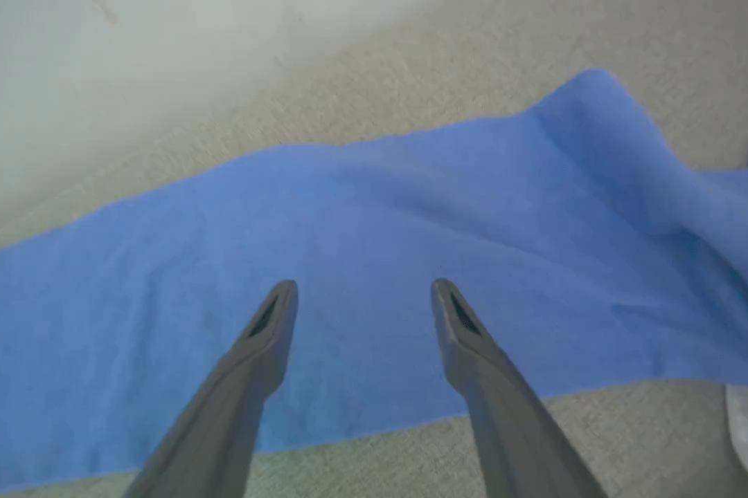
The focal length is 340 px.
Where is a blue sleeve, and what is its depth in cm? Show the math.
Location: (380, 208)
Endpoints: (353, 143), (393, 429)
Size in pixels = sqrt((393 - 353)^2 + (429 - 143)^2) = 289 px
Real size: about 12.8 cm
Depth = focal length * real size / size in pixels = 340 * 12.8 / 289 = 15.1 cm
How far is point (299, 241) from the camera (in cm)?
15.4
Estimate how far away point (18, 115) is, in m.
0.209
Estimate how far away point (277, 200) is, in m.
0.162
